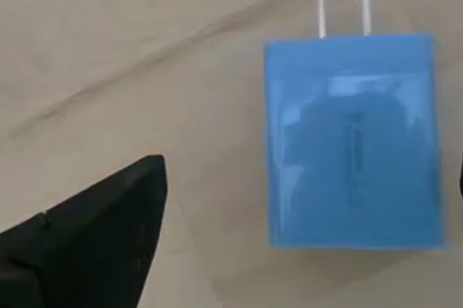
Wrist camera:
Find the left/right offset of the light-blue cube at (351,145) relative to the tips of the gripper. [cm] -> right: 1.1 centimeters
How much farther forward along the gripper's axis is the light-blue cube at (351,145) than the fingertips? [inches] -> 0.3 inches
